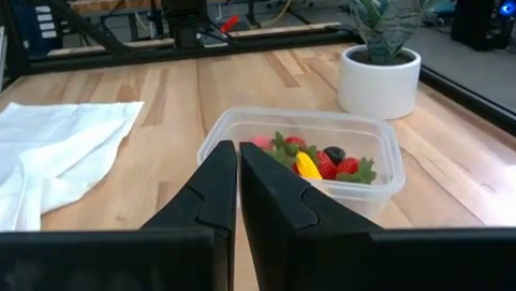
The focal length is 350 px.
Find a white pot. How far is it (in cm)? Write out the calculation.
Position in the image: (377, 92)
Endpoints: (341, 79), (417, 85)
Apparent size = sqrt((417 - 341)^2 + (85 - 79)^2) = 76 px
Physical size ≈ 9.7 cm
Distance from the camera = focal length * physical size / apparent size = 350 * 9.7 / 76 = 44.7 cm
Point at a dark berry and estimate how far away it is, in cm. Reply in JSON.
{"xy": [336, 153], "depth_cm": 36.1}
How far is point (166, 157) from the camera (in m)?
0.416
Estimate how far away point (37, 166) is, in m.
0.385
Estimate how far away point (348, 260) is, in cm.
4.5
